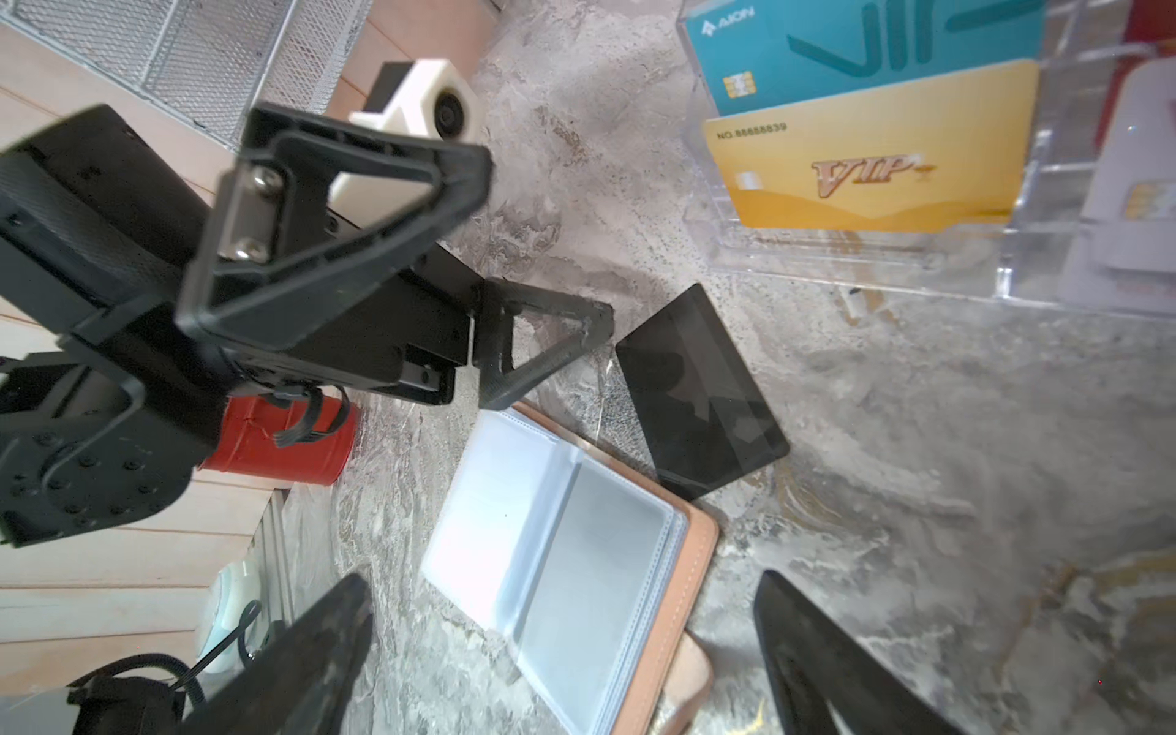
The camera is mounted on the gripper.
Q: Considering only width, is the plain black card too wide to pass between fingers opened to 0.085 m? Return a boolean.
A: False
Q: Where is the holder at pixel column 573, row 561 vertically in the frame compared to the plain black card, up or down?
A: down
